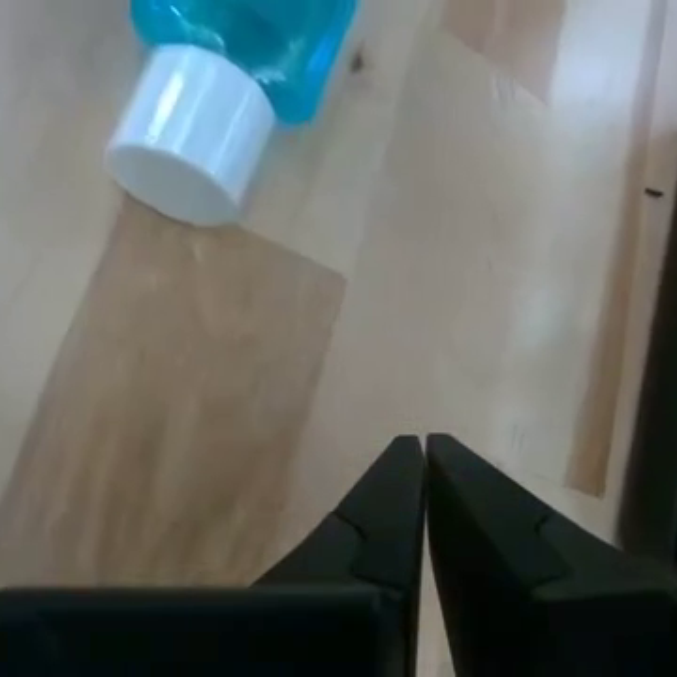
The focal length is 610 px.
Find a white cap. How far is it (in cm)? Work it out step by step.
Location: (200, 119)
Endpoints: (161, 211), (221, 57)
Span in the image = √((221 - 161)² + (211 - 57)²) = 165 px
Real span ≈ 2.8 cm
Depth = focal length × real span / span in the image = 610 × 2.8 / 165 = 10.4 cm
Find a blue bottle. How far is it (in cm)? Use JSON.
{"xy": [279, 36], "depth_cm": 10.2}
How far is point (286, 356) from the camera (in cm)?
11.9
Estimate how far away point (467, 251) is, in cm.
14.7
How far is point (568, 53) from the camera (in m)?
0.178
